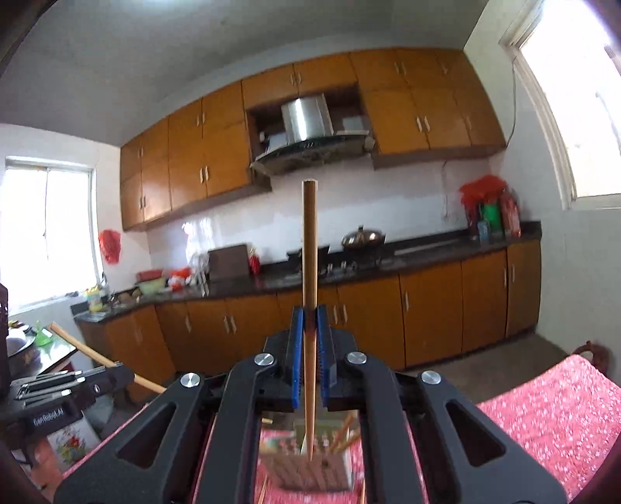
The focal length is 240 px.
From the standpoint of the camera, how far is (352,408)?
0.066 metres

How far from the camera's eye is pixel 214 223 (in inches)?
85.13

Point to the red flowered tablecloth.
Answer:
[551,407]

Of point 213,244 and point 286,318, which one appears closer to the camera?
point 286,318

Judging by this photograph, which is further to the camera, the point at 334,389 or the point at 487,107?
the point at 487,107

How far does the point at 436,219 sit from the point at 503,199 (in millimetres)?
629

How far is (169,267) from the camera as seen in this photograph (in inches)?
91.33

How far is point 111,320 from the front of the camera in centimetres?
122.8

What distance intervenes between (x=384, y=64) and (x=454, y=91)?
59.4 centimetres

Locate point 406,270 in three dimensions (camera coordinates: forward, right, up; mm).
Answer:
(1325, 565, -108)

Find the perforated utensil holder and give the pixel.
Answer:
[311, 465]

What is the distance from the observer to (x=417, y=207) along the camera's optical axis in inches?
71.59

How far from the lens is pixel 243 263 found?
204.8 centimetres

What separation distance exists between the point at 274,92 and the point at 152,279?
2.070m

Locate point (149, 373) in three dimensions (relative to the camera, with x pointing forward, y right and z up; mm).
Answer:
(1431, -1302, -986)

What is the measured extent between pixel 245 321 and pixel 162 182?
4.751 ft

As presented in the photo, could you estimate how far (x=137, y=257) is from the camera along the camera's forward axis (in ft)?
7.072

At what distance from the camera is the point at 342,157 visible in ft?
5.935

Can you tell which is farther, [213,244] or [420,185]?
[213,244]
